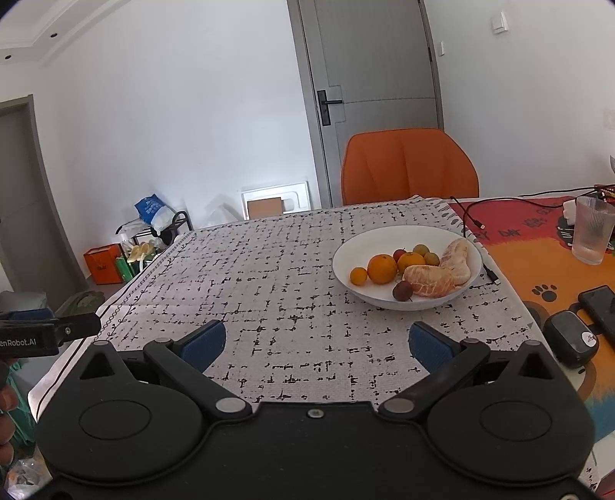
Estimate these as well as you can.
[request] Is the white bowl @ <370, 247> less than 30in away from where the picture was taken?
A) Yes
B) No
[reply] A
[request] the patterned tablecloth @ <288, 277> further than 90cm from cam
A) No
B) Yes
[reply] A
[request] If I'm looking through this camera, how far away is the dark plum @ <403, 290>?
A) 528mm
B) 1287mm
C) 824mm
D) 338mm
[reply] D
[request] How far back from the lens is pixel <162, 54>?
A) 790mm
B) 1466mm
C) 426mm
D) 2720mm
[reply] B
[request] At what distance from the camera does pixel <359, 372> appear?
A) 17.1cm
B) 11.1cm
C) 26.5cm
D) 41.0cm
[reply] C
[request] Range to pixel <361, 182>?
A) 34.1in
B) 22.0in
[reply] A
